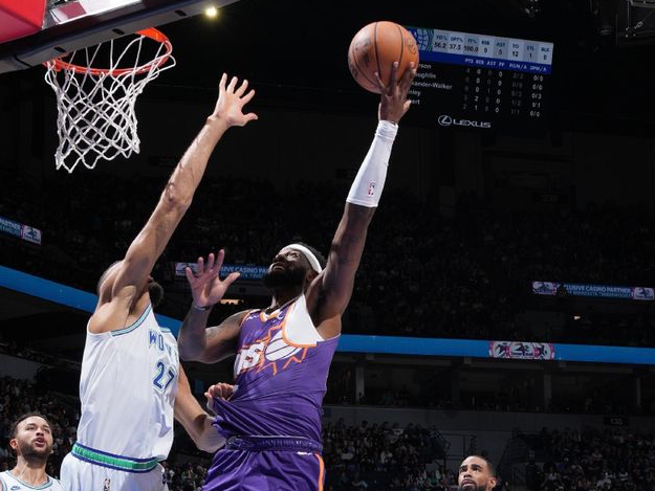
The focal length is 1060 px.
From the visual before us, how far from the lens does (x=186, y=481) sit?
19.9 metres

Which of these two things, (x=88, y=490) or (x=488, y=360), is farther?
(x=488, y=360)

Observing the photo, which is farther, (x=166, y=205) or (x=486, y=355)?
(x=486, y=355)

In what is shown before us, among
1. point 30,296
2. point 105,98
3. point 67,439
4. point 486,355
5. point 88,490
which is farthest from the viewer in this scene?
point 486,355

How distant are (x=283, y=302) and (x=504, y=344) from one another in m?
24.6

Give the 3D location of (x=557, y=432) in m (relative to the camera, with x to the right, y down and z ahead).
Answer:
(6.14, 5.02, 28.46)

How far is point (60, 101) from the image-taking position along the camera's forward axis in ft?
22.0

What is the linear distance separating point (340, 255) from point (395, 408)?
25438mm

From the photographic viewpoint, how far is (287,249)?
4646 mm

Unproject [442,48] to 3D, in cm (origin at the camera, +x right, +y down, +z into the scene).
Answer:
(220, -377, 2039)

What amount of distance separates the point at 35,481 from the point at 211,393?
209 centimetres

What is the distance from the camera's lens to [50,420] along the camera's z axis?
1999cm

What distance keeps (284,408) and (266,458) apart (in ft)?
0.70

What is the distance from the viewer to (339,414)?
28.6 metres

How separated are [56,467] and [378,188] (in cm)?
1528

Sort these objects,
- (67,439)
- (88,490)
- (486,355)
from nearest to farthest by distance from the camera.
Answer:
(88,490) < (67,439) < (486,355)

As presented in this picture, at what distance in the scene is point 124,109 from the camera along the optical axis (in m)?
6.83

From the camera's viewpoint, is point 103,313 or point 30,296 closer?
point 103,313

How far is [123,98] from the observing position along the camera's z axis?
21.5 ft

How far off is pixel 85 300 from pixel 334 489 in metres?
7.18

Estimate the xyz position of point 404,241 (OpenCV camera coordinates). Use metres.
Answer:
(2.22, -0.12, 30.93)

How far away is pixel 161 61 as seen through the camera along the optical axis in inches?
266

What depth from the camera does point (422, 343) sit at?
2823cm
